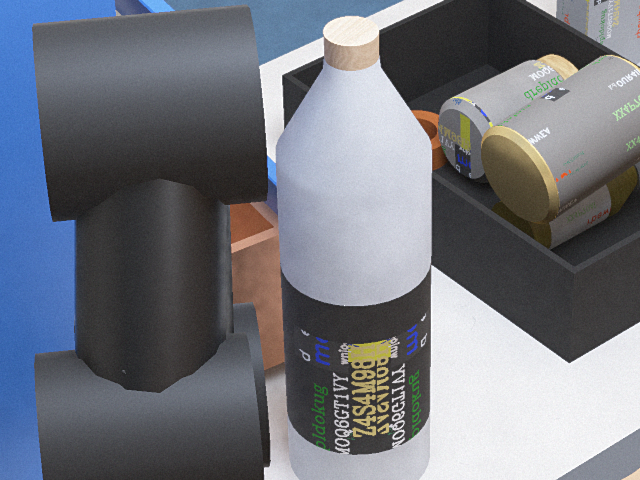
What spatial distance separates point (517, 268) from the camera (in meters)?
1.468

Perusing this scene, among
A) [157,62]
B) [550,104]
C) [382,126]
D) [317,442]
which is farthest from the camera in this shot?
[550,104]

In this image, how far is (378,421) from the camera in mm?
1330

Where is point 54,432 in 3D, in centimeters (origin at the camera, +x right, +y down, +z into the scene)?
(-11.2, 8.2, 95.2)

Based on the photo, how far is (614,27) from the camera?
1.704m

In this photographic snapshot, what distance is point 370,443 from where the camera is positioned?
1.340 meters

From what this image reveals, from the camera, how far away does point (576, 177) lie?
1469 millimetres

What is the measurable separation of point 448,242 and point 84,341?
1.906ft

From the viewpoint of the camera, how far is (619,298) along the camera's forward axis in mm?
1467

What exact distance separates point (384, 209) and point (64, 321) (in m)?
0.205

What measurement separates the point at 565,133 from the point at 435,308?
0.150m

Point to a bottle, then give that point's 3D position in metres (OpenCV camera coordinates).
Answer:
(355, 269), at (0.020, 0.017, 1.258)

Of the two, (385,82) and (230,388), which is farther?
(385,82)

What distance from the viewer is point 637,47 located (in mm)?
1732

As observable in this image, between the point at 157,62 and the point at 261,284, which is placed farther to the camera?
the point at 261,284

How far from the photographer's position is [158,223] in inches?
37.58

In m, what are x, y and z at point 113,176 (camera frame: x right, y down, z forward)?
(-0.087, -0.027, 0.948)

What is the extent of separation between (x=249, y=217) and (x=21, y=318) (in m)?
0.200
